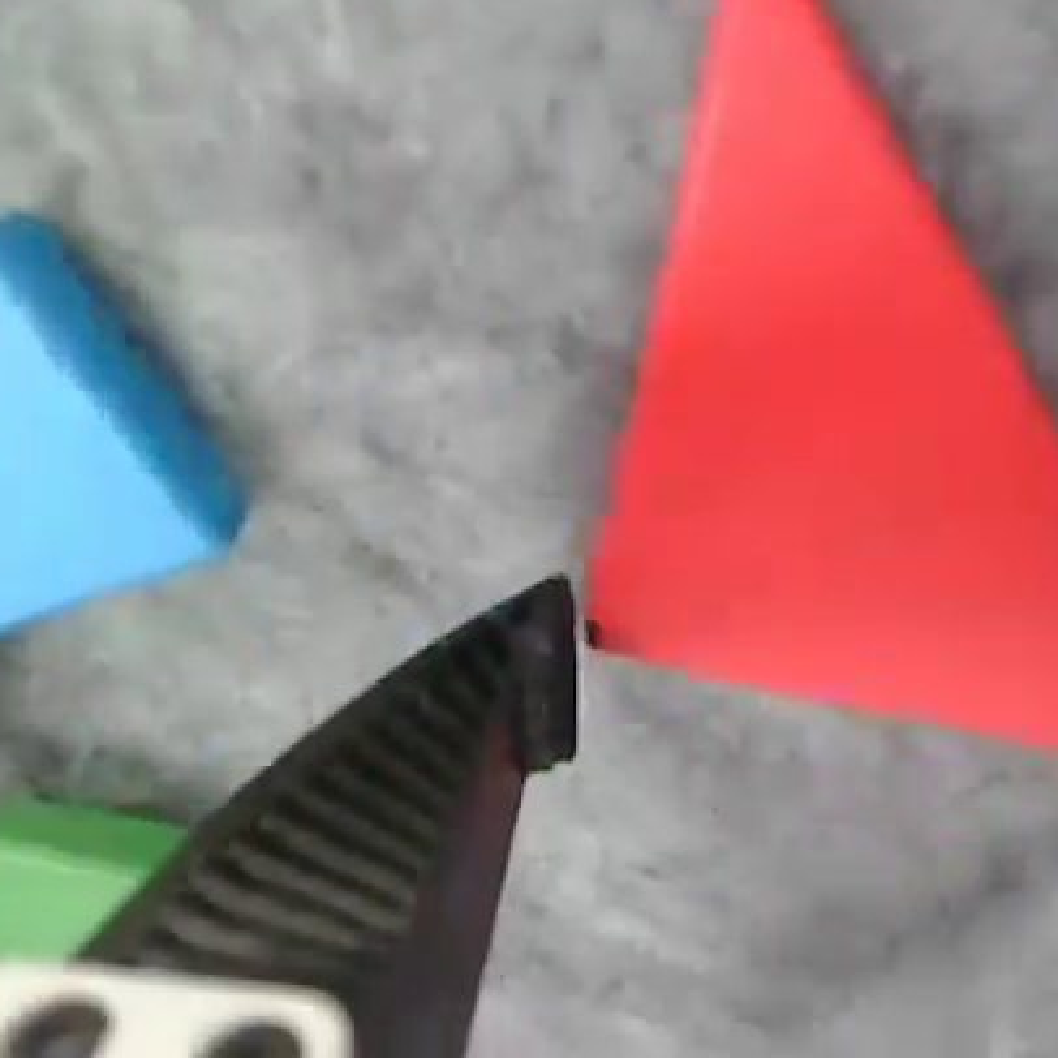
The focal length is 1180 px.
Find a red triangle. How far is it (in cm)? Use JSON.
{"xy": [869, 407], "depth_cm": 10.1}
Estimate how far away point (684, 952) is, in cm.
14.4
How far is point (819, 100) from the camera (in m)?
0.090
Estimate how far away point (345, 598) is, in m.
0.122
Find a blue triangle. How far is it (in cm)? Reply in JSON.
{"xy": [61, 436], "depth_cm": 10.5}
